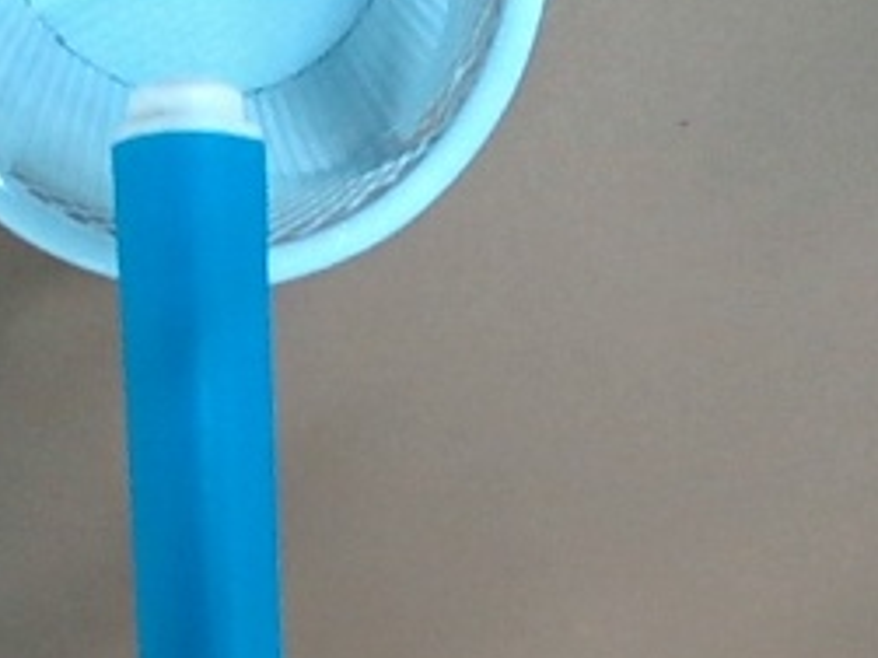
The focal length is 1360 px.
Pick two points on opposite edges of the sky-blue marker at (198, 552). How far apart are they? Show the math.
True span ≈ 1.5 cm
Edge pixels: (133, 556), (276, 548)
Span in pixels = √((276 − 133)² + (556 − 548)²) = 143 px
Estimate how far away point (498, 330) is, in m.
0.305
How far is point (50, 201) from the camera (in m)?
0.193
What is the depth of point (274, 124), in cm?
25.3
